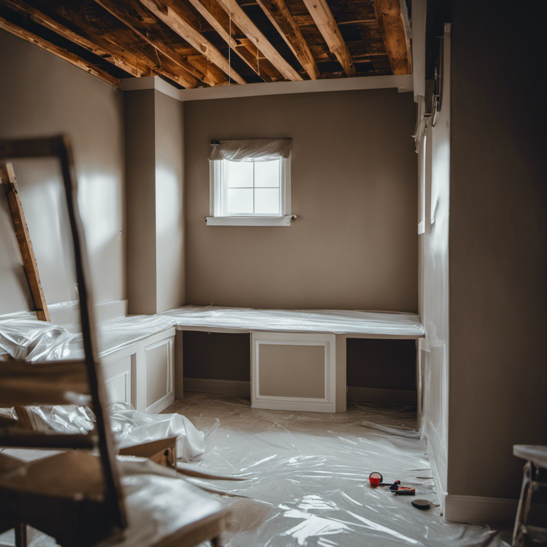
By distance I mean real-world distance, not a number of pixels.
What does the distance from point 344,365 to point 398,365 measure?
74 centimetres

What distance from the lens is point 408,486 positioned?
2.62 meters

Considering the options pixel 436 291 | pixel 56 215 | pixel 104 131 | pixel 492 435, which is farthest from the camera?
pixel 104 131

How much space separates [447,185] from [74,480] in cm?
191

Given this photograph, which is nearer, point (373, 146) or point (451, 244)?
point (451, 244)

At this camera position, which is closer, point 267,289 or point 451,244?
point 451,244

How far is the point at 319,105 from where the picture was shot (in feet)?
14.8

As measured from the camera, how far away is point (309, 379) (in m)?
3.86

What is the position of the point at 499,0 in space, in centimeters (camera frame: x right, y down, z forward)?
(100, -120, 214)

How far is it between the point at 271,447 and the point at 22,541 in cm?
175

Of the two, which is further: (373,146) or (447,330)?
(373,146)

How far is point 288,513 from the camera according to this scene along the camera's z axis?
92.2 inches

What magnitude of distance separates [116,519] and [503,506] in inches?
75.6

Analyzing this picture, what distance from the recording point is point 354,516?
230 centimetres

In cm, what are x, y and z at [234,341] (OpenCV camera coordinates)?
(-37, 64, 459)

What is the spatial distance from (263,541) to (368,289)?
272cm

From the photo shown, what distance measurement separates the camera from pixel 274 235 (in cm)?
462

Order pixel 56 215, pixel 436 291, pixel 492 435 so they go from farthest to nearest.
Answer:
pixel 56 215 → pixel 436 291 → pixel 492 435

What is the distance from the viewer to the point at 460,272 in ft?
7.30

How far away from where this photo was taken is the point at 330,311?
4.46m

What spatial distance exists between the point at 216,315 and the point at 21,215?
5.82 feet

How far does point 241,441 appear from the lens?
3.29 m

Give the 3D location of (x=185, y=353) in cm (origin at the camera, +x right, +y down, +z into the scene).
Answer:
(-85, 77, 470)
